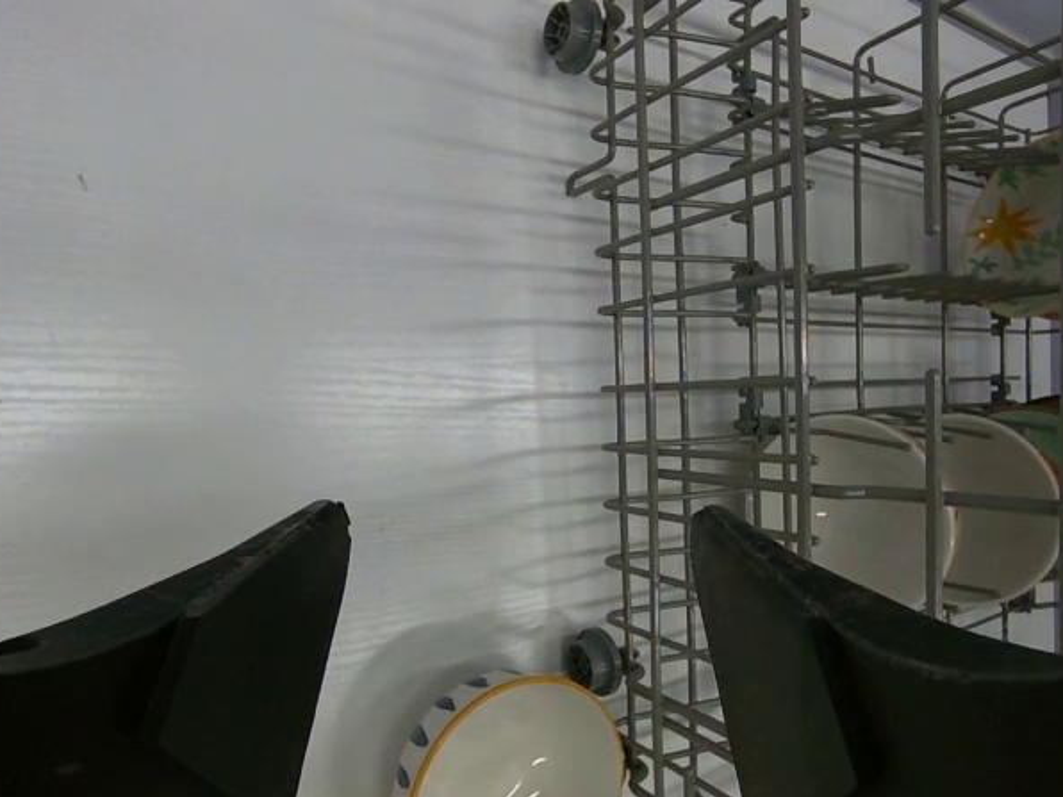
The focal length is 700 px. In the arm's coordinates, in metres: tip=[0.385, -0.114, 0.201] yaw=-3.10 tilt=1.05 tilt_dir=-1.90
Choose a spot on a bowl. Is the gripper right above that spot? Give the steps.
Bowl: pixel (510, 767)
Spot straight below the gripper: (309, 495)
Offset right in the image ~ 0.093 m
Offset up in the image ~ -0.136 m
Image right, in the arm's axes = (cos(yaw), sin(yaw)) = (cos(-3.10), sin(-3.10)) = (-0.999, -0.042)
Image up, in the arm's axes = (-sin(yaw), cos(yaw)) = (0.042, -0.999)
Move = offset right * image right + offset up * image up = 0.093 * (-0.999, -0.042) + (-0.136) * (0.042, -0.999) = (-0.099, 0.132) m
Goal = tip + move = (0.385, -0.114) + (-0.099, 0.132) = (0.286, 0.018) m
Length of the move = sqrt((-0.099)**2 + 0.132**2) = 0.165 m
Lined up (within 0.02 m)? 0.165 >= 0.02, so no
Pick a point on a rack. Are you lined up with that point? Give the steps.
Rack: pixel (712, 241)
Spot straight below the gripper: (309, 495)
Offset right in the image ~ 0.238 m
Offset up in the image ~ 0.151 m
Image right, in the arm's axes = (cos(yaw), sin(yaw)) = (cos(-3.10), sin(-3.10)) = (-0.999, -0.042)
Image up, in the arm's axes = (-sin(yaw), cos(yaw)) = (0.042, -0.999)
Move = offset right * image right + offset up * image up = 0.238 * (-0.999, -0.042) + 0.151 * (0.042, -0.999) = (-0.231, -0.161) m
Goal = tip + move = (0.385, -0.114) + (-0.231, -0.161) = (0.154, -0.275) m
Length of the move = sqrt((-0.231)**2 + (-0.161)**2) = 0.282 m
Lined up (within 0.02 m)? 0.282 >= 0.02, so no
